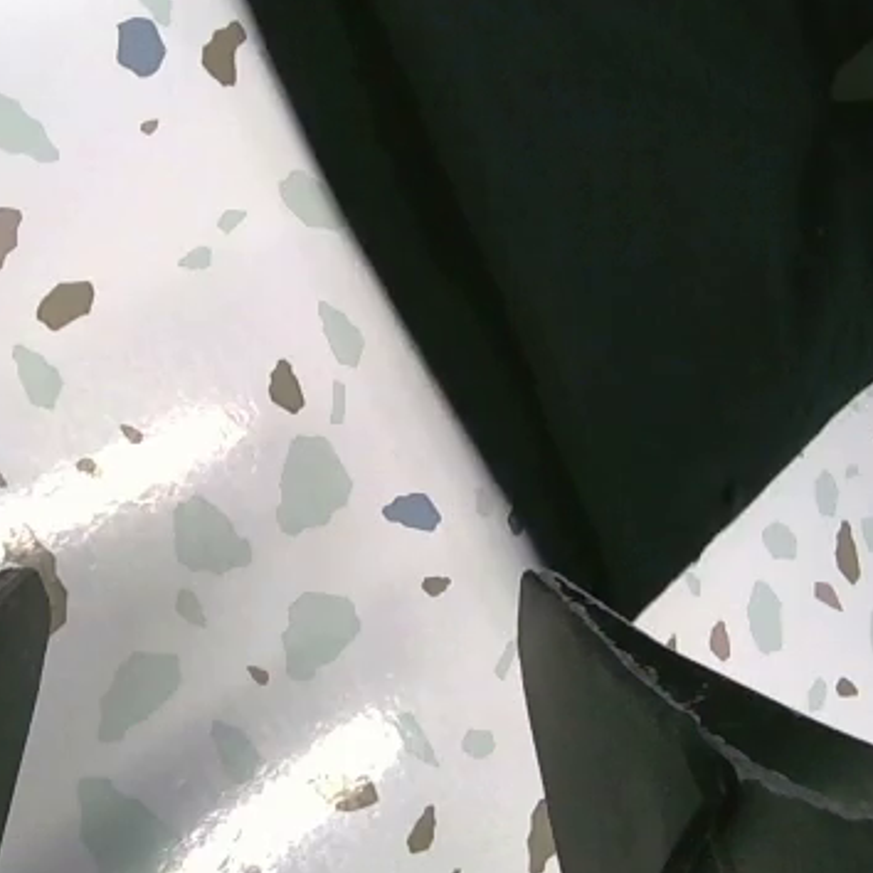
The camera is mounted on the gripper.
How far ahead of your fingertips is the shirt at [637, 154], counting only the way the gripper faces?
That'd be 16.7 cm.
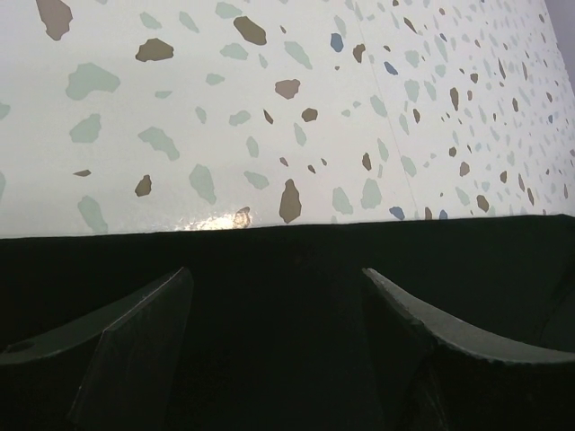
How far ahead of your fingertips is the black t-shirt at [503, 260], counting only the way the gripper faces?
That'd be 9.8 cm.
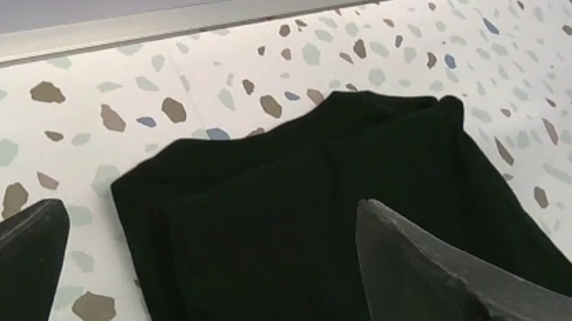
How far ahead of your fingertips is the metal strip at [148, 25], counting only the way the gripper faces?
That'd be 21.8 cm.
